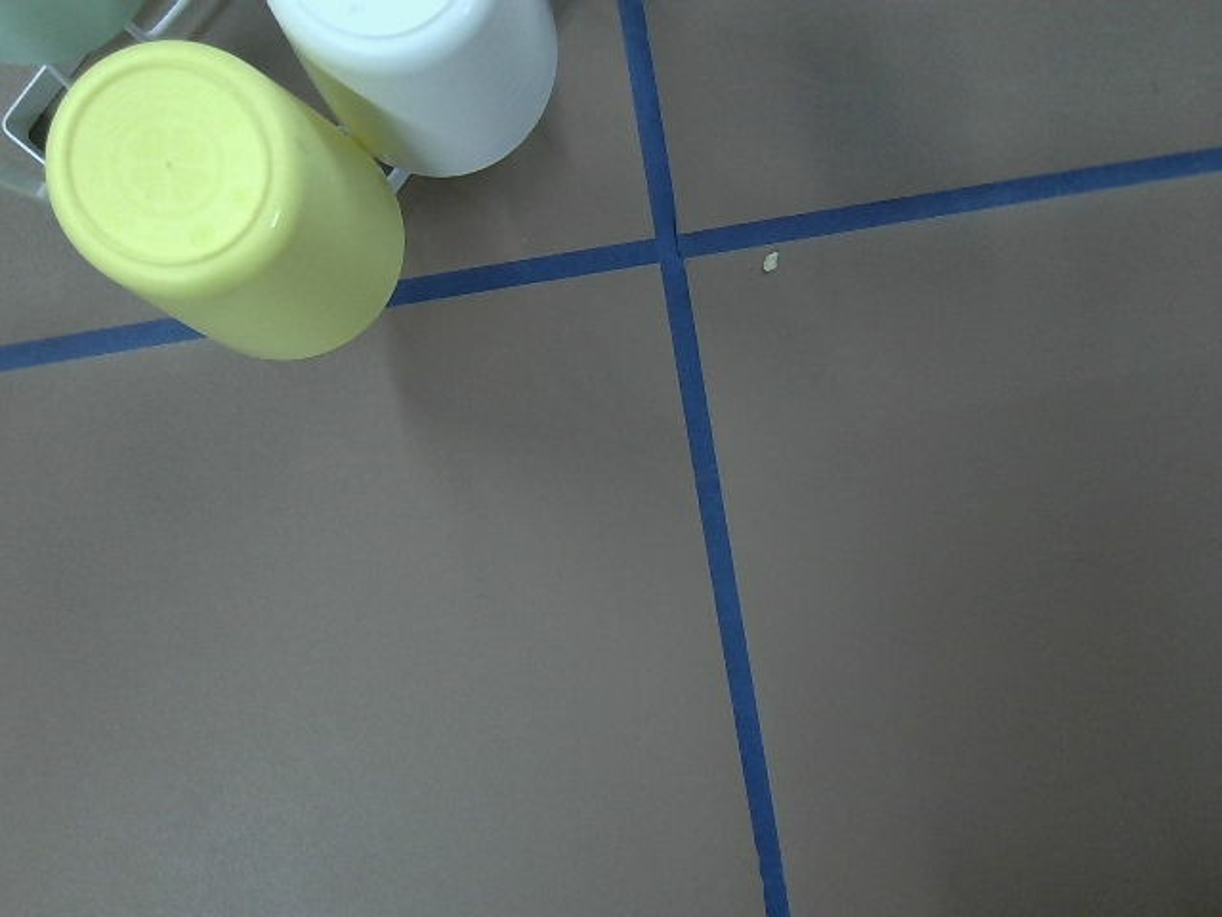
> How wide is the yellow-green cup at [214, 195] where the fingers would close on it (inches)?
2.3 inches.
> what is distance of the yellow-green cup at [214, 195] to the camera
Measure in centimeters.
19.7 centimeters.
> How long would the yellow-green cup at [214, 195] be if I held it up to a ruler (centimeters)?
9.6 centimeters.
